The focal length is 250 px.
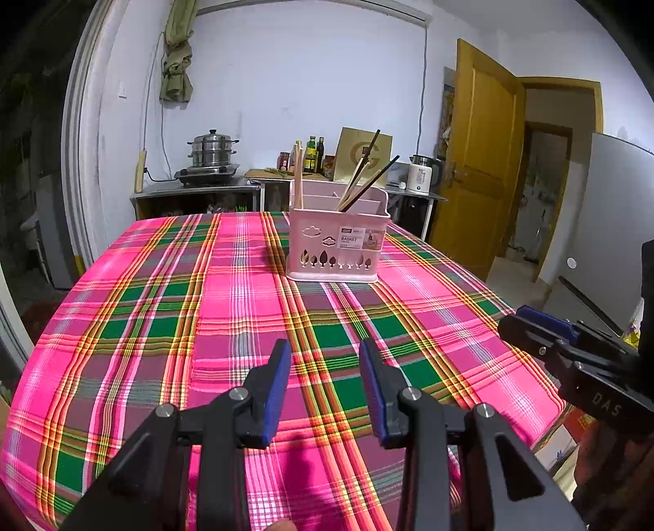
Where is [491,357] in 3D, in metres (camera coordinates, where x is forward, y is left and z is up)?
(0.261, -0.217, -0.098)

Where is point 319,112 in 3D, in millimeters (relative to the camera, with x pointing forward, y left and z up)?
(1410, 26, 1128)

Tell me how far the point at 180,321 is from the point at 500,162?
6.964 ft

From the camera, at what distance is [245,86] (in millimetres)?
1222

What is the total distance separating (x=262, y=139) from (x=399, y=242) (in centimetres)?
133.3

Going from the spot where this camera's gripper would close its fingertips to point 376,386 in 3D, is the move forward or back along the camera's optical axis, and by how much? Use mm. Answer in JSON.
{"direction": "back", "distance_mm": 46}

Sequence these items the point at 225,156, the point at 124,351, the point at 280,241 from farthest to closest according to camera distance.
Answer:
the point at 225,156, the point at 280,241, the point at 124,351

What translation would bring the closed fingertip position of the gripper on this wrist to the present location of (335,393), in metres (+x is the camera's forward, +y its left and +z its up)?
(0.081, -0.012, -0.067)

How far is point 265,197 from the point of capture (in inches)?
53.64

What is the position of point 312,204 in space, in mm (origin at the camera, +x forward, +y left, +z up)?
(367, 17, 116)

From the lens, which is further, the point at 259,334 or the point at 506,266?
the point at 506,266

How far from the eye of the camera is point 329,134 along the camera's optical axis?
149.9 centimetres

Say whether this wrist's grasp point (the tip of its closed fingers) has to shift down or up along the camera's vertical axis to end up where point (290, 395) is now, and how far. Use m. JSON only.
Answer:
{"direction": "down", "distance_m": 0.066}

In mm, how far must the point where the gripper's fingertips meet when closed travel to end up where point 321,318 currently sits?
174

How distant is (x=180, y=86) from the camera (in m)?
1.041

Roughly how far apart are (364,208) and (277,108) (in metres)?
1.451

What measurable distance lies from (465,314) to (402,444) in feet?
1.115

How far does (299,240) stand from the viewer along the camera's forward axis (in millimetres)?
352

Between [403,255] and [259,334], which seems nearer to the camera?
[259,334]

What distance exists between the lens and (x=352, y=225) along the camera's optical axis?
347mm

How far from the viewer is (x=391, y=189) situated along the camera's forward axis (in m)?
1.356

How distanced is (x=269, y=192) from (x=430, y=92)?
147.0 cm

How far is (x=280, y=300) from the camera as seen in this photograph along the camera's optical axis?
0.328 metres

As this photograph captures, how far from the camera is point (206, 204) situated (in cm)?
126.8

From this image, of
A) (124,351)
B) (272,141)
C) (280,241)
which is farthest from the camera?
(272,141)

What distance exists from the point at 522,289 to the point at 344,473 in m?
2.862

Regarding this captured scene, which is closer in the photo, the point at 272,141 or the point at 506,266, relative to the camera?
the point at 272,141
